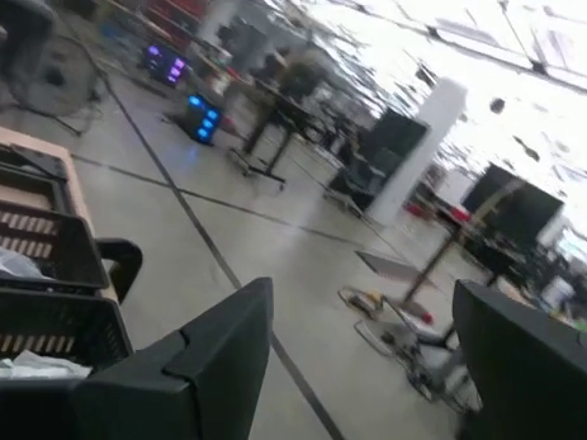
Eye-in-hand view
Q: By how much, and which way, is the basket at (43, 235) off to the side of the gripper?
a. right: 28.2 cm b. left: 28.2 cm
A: b.
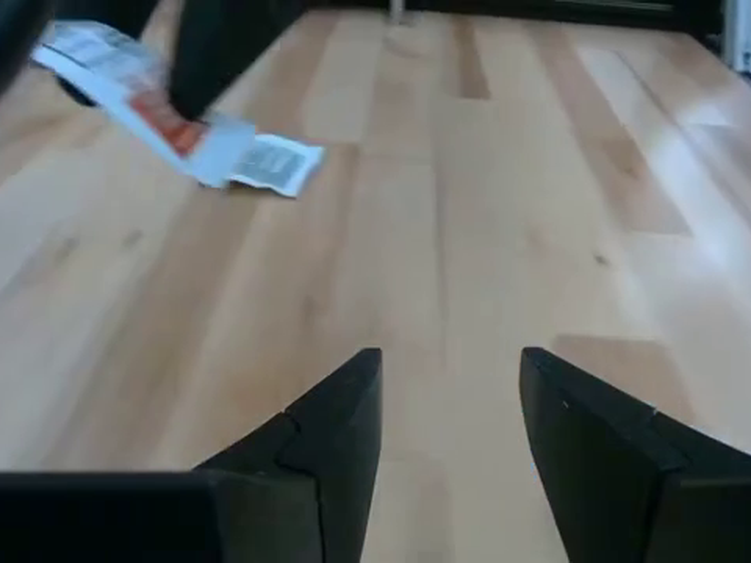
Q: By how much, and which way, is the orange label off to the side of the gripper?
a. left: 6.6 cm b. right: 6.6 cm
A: a.
